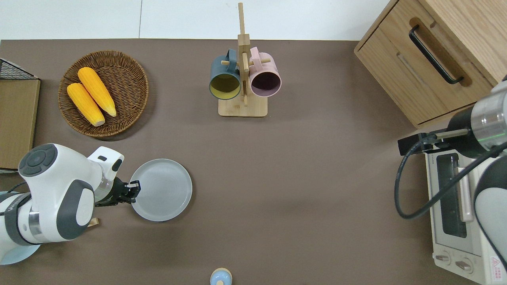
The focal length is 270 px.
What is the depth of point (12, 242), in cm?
48.8
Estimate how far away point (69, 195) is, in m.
0.497
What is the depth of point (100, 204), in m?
0.727
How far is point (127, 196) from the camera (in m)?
0.749
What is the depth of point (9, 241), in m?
0.486
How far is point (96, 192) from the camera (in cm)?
59.6
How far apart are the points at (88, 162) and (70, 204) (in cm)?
10.5
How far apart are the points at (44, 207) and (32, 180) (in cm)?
5.0
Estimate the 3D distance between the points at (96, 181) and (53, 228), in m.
0.130
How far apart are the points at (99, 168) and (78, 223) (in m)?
0.133
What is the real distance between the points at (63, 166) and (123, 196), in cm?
24.7
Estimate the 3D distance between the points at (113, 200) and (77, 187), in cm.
17.8
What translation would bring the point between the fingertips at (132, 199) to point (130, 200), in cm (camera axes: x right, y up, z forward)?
0.5, 0.3, -3.0
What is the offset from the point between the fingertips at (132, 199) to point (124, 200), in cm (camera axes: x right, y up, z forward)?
-0.3, 0.7, -4.9
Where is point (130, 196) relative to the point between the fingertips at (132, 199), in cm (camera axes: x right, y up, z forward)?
1.4, 1.8, -5.0
